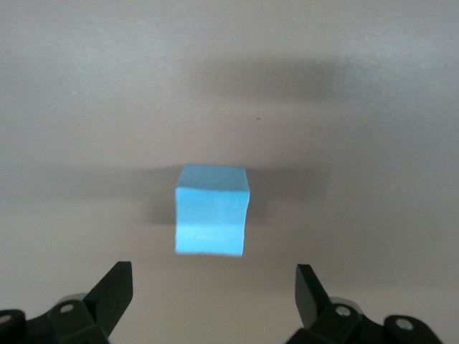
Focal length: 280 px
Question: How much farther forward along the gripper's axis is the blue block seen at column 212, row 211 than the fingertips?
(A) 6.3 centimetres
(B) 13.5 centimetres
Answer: (A)

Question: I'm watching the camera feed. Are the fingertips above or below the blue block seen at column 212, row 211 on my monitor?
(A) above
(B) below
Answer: (B)

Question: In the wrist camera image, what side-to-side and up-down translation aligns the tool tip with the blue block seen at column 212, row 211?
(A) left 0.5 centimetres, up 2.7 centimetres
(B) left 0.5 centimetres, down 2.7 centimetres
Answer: (A)

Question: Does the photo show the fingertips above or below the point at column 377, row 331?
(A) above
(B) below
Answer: (A)

